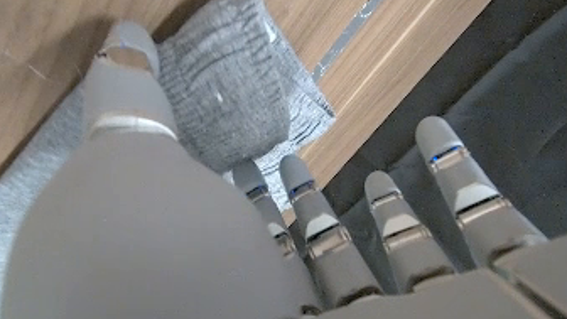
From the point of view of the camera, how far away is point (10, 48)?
11.4 cm

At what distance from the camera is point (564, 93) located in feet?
1.46

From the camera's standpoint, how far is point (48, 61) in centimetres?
12.5

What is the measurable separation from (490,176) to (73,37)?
46.1cm

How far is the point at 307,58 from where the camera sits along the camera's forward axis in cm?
25.3

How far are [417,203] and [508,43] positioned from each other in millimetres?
195

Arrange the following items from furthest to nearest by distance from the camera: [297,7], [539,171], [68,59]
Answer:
[539,171] > [297,7] > [68,59]

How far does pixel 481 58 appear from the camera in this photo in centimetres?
48.3

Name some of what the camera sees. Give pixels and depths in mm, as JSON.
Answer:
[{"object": "shorts", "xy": [220, 76], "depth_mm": 136}]

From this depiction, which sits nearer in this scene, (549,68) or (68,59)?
(68,59)

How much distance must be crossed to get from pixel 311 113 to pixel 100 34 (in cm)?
15.1

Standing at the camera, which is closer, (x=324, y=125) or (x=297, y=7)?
(x=297, y=7)

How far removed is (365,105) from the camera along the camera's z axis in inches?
16.20

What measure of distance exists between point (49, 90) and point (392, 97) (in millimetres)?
395

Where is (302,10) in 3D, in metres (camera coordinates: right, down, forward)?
(0.009, -0.072, 0.215)

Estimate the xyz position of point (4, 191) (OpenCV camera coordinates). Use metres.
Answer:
(-0.108, 0.011, 0.136)

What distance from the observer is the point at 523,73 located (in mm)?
463

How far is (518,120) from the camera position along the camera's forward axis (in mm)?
458
